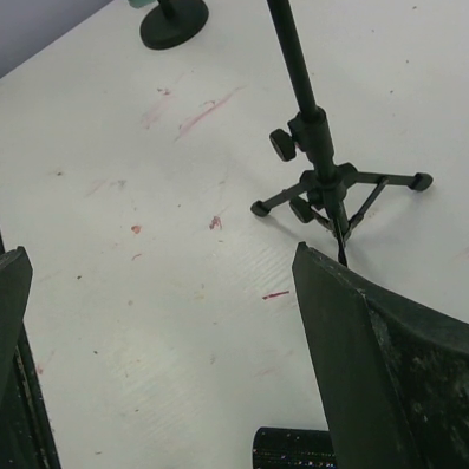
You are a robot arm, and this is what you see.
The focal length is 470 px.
Prompt: How much further along its pointing direction must the tool tip go to reach the level of the tripod stand at column 320, row 189? I need it in cm. Round it. Digits only.
Response: 14

Prompt: Relative to my gripper, is the tripod stand at column 320, row 189 on the left or the right?
Response: right

